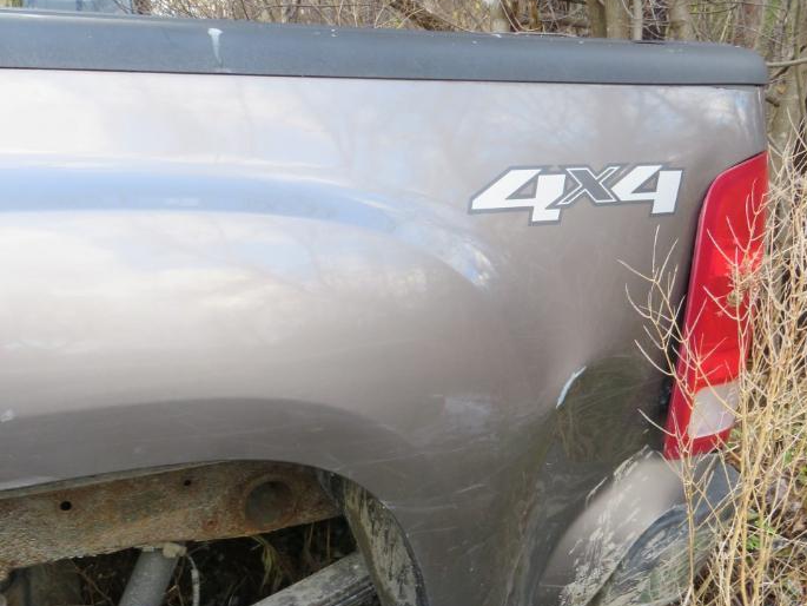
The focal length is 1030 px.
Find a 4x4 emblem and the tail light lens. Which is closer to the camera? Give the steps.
4x4 emblem: at (580, 186), depth ≈ 152.9 cm
Tail light lens: at (718, 310), depth ≈ 173.0 cm
Compare the depths: 152.9 < 173.0
Closer to the camera: 4x4 emblem
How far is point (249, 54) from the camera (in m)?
1.375
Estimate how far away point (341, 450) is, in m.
1.464
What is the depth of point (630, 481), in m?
1.855
